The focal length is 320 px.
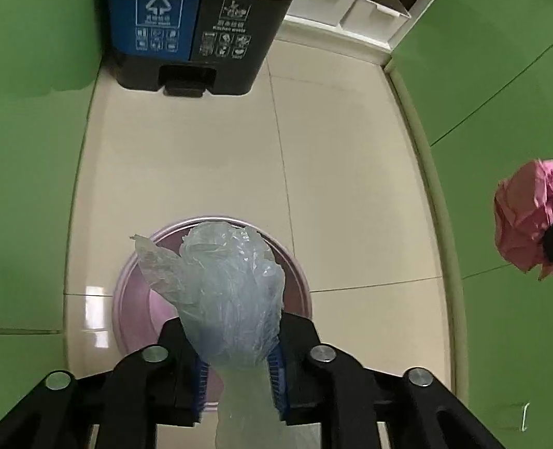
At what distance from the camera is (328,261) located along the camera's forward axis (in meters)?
0.71

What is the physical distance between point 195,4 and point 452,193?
0.78 metres

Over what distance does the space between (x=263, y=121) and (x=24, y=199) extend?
594 mm

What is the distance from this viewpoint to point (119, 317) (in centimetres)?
27.9

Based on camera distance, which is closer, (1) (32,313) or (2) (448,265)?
(1) (32,313)

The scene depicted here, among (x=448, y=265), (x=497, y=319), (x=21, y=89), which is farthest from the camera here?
(x=448, y=265)

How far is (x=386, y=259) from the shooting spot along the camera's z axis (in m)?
0.76

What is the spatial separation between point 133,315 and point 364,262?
552mm

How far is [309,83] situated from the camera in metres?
0.88

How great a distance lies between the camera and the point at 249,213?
67.9cm

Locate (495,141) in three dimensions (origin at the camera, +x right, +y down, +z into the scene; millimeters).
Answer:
(552, -197, 637)

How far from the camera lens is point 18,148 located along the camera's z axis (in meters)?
0.27

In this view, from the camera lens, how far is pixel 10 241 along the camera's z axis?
0.840 feet

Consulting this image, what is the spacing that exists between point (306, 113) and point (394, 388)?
2.729 feet

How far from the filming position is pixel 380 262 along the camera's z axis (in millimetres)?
756

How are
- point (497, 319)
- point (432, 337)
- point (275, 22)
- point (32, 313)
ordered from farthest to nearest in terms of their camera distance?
point (432, 337), point (497, 319), point (275, 22), point (32, 313)

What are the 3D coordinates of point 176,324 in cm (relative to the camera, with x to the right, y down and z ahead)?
(-3.0, 3.1, 9.1)

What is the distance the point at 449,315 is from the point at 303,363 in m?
0.89

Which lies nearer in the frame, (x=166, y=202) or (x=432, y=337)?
(x=166, y=202)

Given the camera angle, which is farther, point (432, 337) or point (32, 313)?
point (432, 337)

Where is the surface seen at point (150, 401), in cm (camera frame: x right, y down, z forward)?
(-2.8, 4.2, 6.2)

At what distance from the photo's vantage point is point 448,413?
5.6 cm

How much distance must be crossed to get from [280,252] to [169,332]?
253 millimetres
